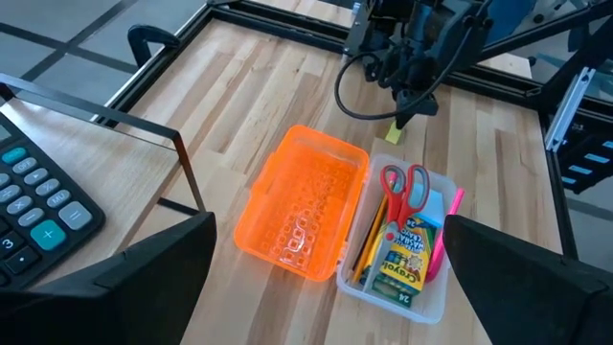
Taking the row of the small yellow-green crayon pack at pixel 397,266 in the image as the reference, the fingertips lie above it.
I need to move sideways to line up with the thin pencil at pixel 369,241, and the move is 7.1 cm to the right.
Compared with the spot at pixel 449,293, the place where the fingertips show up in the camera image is higher.
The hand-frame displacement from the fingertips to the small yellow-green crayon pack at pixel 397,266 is 10.2 cm to the right, 18.6 cm down and 23.2 cm forward.
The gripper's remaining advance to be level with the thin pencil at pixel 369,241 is 26.9 cm.
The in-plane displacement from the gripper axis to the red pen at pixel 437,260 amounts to 15.8 cm to the right and 18.8 cm down.
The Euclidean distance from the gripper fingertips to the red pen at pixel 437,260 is 34.9 cm.
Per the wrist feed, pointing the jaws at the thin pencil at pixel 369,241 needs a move down.
